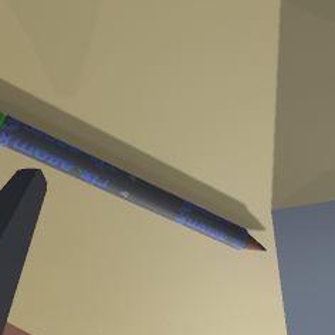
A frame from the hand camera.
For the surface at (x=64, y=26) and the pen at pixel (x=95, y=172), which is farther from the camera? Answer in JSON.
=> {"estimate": "pen at pixel (x=95, y=172)"}
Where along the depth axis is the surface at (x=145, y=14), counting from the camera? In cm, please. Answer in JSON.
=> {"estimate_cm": 10.8}
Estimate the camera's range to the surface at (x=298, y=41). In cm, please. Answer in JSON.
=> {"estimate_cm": 10.9}
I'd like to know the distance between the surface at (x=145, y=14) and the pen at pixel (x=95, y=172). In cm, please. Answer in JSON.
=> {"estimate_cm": 5.8}
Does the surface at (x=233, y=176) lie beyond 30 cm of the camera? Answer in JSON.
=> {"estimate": false}
